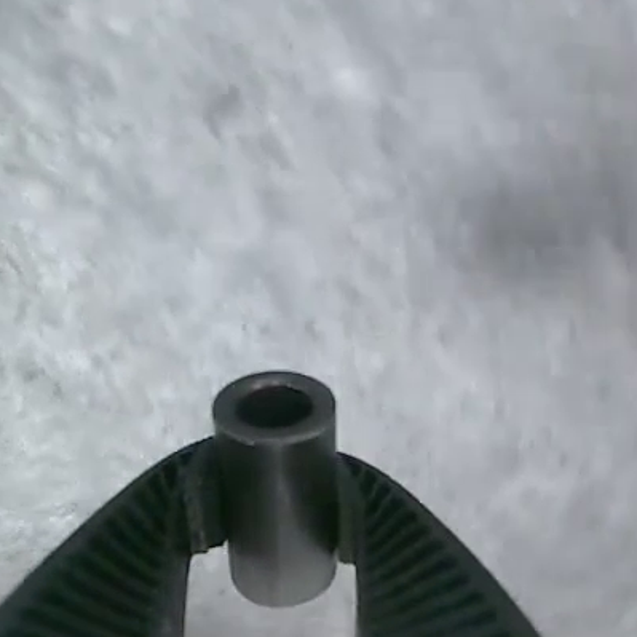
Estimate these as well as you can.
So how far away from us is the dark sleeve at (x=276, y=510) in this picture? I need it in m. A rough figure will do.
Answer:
About 0.12 m from the camera.
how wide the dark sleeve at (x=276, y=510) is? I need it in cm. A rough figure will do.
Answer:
It's about 2 cm across.
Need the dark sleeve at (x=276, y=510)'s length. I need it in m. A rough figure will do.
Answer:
0.04 m end to end.
